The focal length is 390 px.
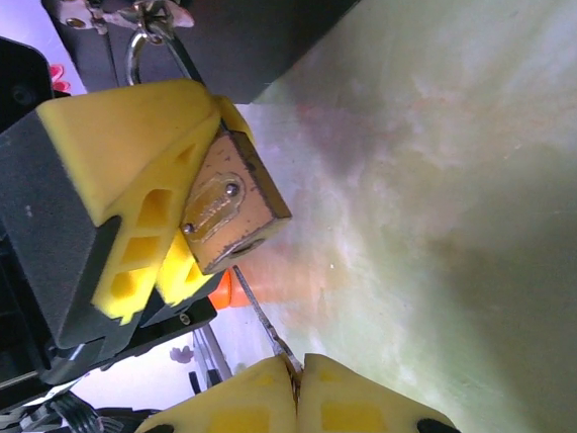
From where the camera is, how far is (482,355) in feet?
0.27

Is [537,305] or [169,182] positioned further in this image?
[169,182]

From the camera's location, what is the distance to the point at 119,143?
0.08 m

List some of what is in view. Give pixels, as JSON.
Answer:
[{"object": "key", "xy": [266, 326]}]

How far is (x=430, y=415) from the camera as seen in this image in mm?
64

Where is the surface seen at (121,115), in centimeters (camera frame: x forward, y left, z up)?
(8.4, 3.5, 2.1)

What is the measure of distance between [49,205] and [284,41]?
10.1 cm

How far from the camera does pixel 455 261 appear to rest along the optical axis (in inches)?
3.42

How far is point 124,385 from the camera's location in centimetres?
63.7

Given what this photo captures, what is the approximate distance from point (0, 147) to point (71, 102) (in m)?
0.02

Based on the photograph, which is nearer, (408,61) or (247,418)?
(247,418)

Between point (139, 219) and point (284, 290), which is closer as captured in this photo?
point (139, 219)

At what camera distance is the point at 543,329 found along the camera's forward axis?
0.07 metres

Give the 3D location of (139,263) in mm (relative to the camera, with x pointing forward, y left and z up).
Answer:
(96, 36, -11)

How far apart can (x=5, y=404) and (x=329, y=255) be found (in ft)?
0.36

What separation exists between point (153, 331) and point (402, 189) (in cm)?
9.6

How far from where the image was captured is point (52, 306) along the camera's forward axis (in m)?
0.09

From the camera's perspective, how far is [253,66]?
17.0 centimetres
